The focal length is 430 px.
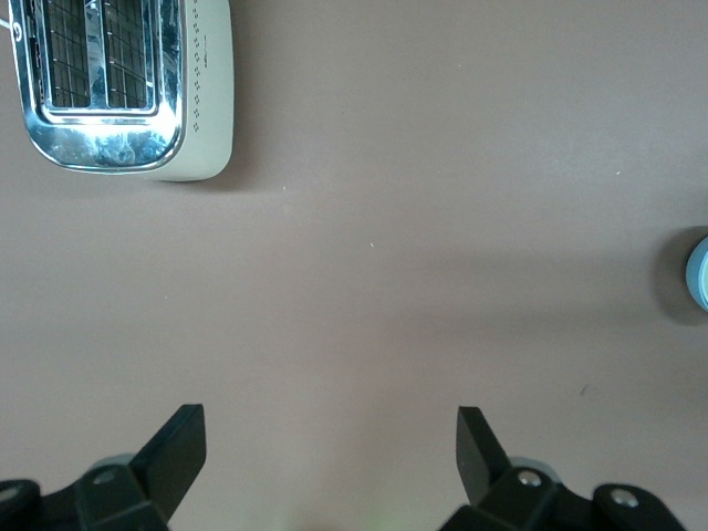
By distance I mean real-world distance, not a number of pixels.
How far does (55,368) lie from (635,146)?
2.816ft

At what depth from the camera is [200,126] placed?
1.428 feet

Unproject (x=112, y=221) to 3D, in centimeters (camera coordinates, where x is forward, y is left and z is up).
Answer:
(58.0, 33.4, 6.6)

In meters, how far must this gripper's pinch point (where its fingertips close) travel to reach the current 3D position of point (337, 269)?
0.43

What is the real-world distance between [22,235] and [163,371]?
266mm

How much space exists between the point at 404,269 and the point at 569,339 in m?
0.25

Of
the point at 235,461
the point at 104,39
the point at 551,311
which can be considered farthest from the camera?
the point at 235,461

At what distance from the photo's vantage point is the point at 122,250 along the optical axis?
586 mm

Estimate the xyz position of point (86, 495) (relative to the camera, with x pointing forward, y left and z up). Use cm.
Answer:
(10.1, 6.5, -5.4)

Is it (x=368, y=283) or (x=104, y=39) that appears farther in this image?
(x=368, y=283)

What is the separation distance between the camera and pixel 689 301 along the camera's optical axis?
0.59 metres

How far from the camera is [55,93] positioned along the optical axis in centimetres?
40.7

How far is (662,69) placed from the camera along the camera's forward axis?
1.780 feet

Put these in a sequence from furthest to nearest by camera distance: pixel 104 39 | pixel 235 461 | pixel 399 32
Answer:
pixel 235 461 > pixel 399 32 > pixel 104 39

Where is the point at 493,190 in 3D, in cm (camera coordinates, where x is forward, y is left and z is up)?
(56.9, -18.1, 10.6)

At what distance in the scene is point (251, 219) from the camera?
0.58 metres

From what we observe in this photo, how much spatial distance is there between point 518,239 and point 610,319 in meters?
0.18

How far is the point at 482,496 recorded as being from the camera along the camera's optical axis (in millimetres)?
113

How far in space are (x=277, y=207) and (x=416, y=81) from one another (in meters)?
0.24

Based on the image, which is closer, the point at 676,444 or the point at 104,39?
the point at 104,39

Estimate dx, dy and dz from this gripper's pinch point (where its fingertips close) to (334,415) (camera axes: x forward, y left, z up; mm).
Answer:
(457, 23, -148)

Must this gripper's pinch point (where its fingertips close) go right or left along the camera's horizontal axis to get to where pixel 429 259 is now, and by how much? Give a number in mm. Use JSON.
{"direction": "right", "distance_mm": 109}

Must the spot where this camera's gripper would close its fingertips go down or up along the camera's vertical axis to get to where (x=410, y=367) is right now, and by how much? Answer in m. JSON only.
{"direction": "down", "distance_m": 0.076}

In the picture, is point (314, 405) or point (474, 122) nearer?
point (474, 122)

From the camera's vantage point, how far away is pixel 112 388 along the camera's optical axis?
61.7 cm

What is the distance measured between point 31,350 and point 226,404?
28.8cm

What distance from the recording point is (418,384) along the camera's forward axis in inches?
24.12
